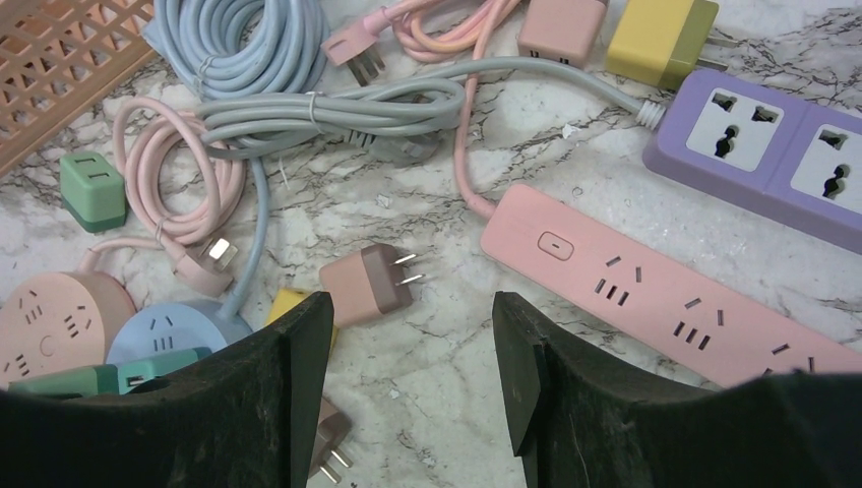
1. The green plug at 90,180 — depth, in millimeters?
roughly 304 millimeters
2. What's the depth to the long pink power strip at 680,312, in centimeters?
roughly 21.5 centimeters
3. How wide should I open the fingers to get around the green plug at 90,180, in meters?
roughly 0.045 meters
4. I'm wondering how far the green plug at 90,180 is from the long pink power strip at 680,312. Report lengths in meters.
roughly 0.379 meters
